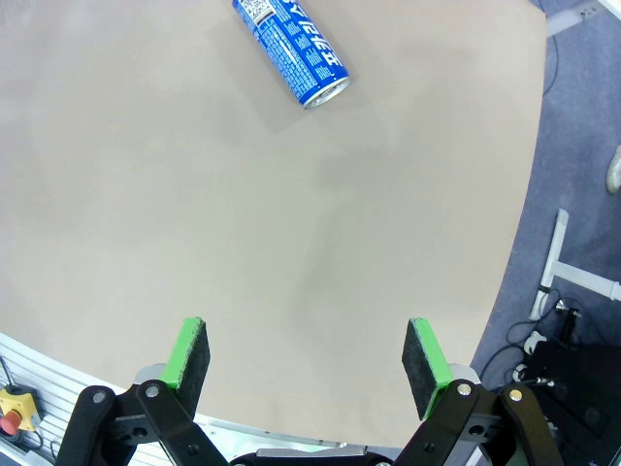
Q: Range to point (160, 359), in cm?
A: roughly 34.9 centimeters
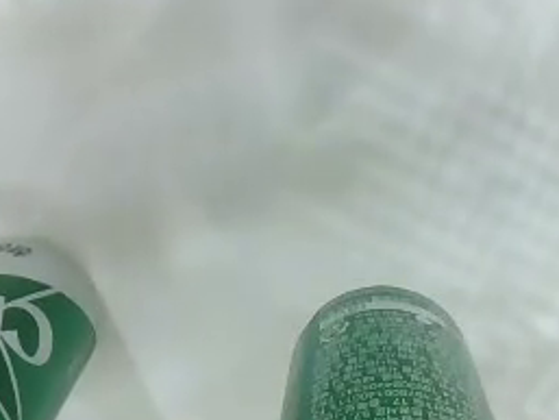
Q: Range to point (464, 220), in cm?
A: roughly 23.0 centimeters
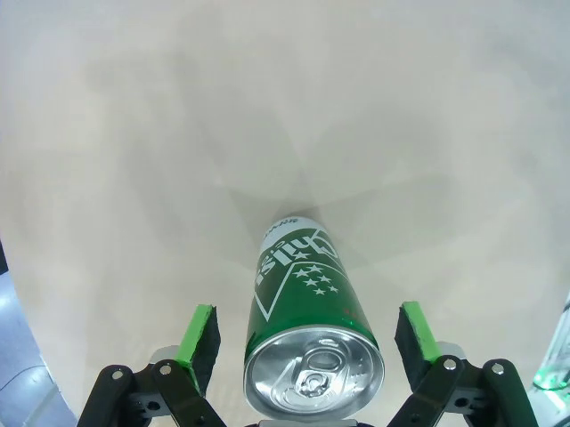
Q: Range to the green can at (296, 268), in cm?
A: roughly 13.7 centimeters
